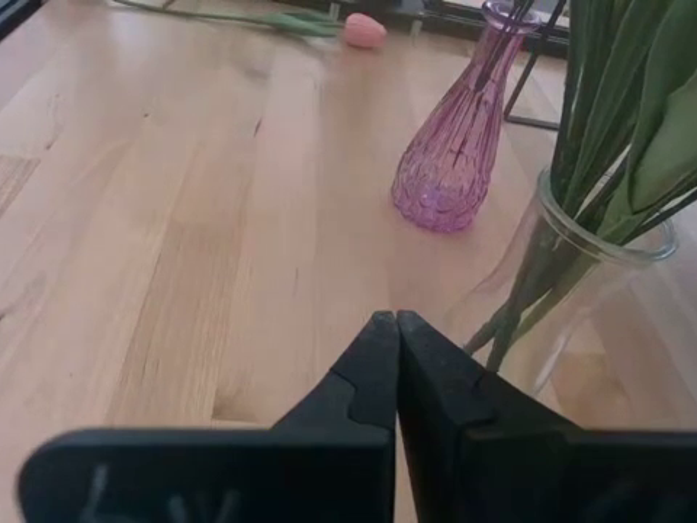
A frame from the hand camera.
If I'm looking through this camera, how far away is the surface at column 584, row 195? Give it in m. Digits only.
=> 0.142
what is the distance from camera to the surface at column 357, row 291 minus the distance to the surface at column 183, row 369
Give it in m. Digits only.
=> 0.055
farther from camera: the surface at column 581, row 411 or the surface at column 645, row 130?
=> surface at column 581, row 411
So is the surface at column 260, row 159 further from the camera than 0.7 m, would you say?
=> No
How far is the surface at column 619, row 176 from me, looking through this camera? Give it in m. Digits only.
=> 0.125
I want to know how far the surface at column 645, row 130 is from the surface at column 619, row 176. Give it in m. Digits only.
=> 0.022
